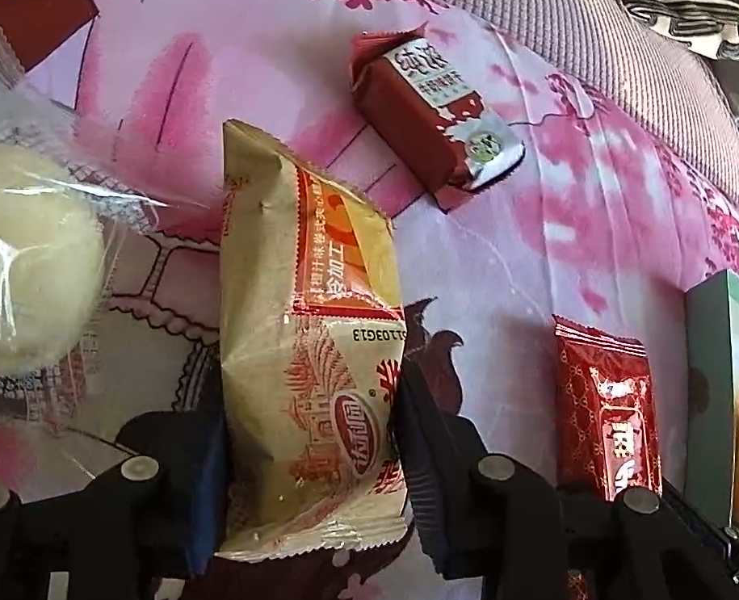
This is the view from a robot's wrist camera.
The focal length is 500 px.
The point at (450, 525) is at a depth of 0.075m.
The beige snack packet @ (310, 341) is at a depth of 0.104m.
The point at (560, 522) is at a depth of 0.069m.
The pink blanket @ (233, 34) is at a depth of 0.169m.
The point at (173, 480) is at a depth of 0.076m.
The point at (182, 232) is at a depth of 0.135m.
